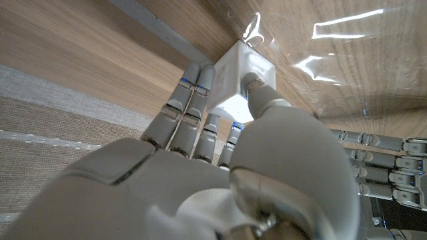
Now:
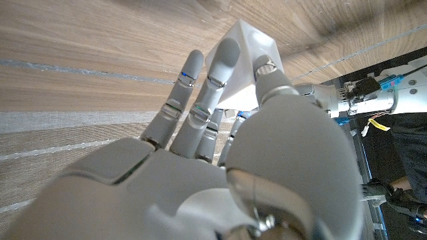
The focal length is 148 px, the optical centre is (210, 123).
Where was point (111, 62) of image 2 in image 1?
out of view
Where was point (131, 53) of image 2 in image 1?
out of view
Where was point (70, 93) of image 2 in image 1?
[35, 27]
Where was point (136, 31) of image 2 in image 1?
out of view
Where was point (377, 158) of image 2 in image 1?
out of view
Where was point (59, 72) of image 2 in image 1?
out of view
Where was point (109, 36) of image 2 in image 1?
out of view
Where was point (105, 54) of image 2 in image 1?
out of view
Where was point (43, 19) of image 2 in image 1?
out of view
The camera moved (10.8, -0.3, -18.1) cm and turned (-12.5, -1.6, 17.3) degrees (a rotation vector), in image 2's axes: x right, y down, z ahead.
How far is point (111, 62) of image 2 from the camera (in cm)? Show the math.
In image 1: out of view, so can't triangulate
Depth by eye ≈ 23.9 cm
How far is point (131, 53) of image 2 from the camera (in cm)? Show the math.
In image 1: out of view, so can't triangulate
Depth by eye ≈ 22.8 cm
